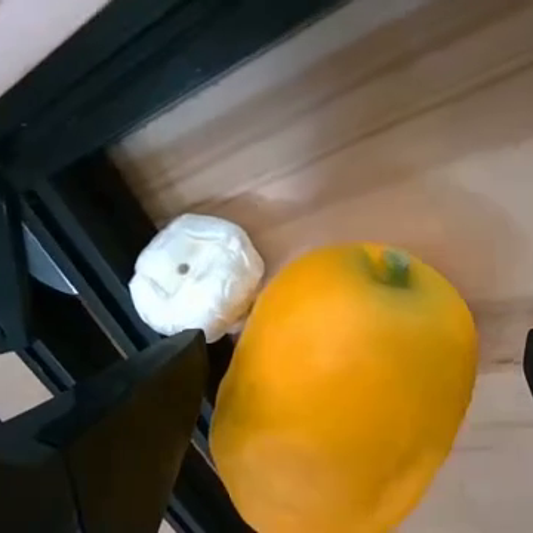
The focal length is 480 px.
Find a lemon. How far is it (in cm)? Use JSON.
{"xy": [347, 388], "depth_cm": 8.4}
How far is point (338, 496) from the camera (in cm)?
8.8
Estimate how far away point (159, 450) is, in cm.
8.3
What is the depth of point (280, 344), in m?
0.089
